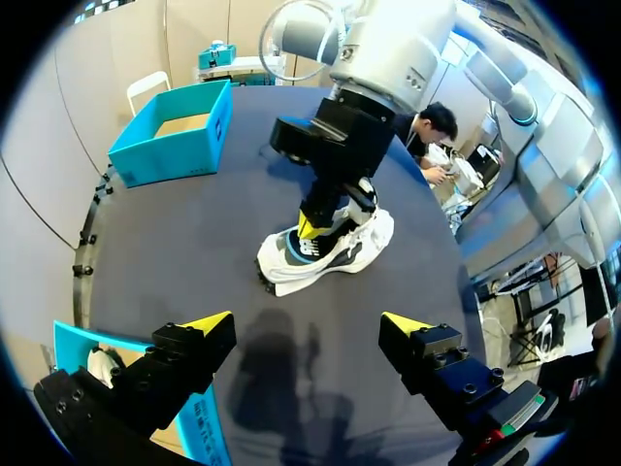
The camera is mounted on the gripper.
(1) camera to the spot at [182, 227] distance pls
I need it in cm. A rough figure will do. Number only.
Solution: 39
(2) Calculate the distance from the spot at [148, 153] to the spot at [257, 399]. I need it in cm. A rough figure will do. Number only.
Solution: 56
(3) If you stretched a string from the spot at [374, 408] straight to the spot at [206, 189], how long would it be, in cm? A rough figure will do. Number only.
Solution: 59
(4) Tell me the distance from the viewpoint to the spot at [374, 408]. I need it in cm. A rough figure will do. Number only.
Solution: 27
